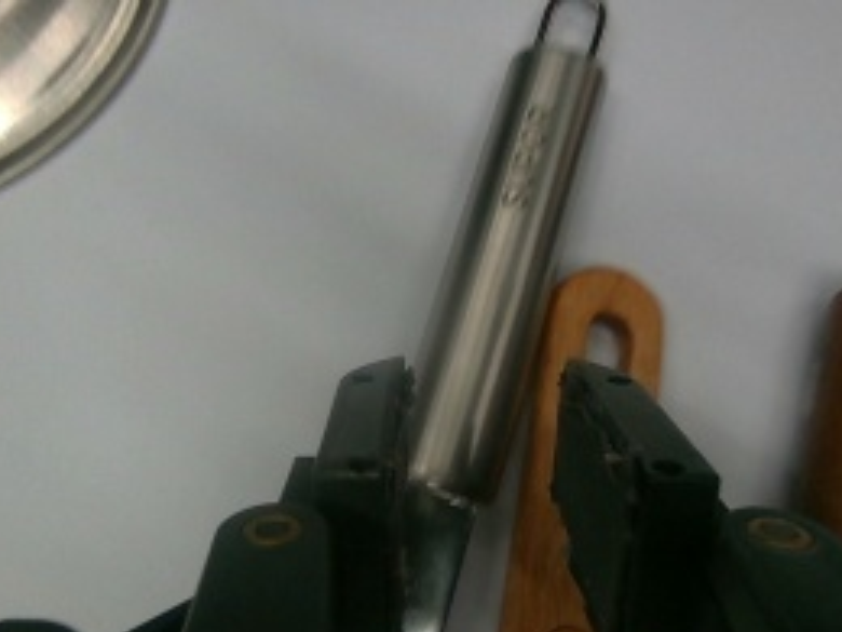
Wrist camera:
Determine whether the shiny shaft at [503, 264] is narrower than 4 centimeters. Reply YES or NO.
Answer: YES
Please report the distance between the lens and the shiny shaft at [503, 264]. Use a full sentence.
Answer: From the lens, the shiny shaft at [503, 264] is about 141 millimeters away.
